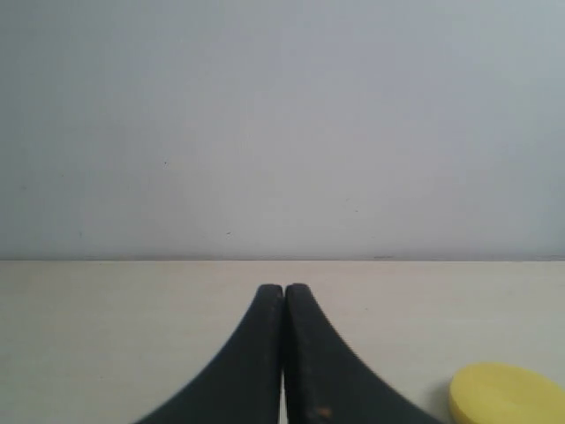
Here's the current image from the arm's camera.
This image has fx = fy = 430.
Question: What distance is there between the spot at x=443, y=157 and the spot at x=227, y=304 in meters?
Answer: Just about 0.387 m.

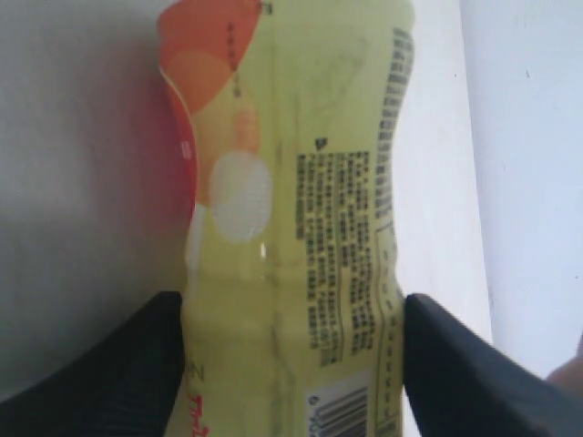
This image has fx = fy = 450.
Question: What distance is there between the spot at x=263, y=141 and the spot at x=35, y=146 in meters?
Answer: Just about 0.053 m.

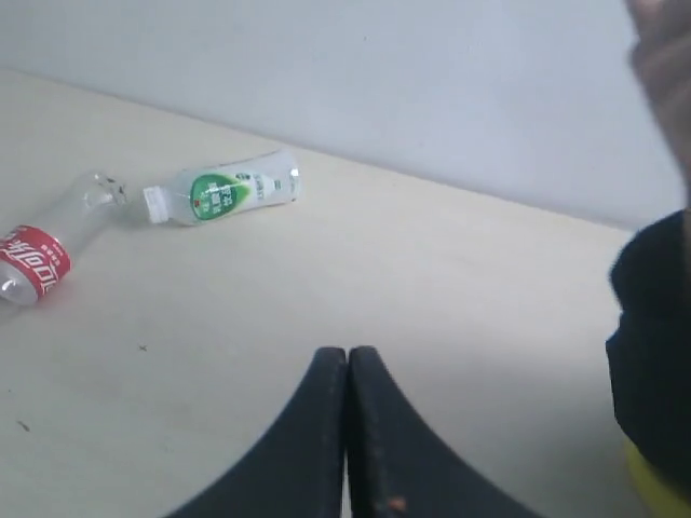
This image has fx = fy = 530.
Question: What distance is there between the spot at x=333, y=225 and the spot at x=455, y=283 in meters?
Answer: Just about 0.159 m.

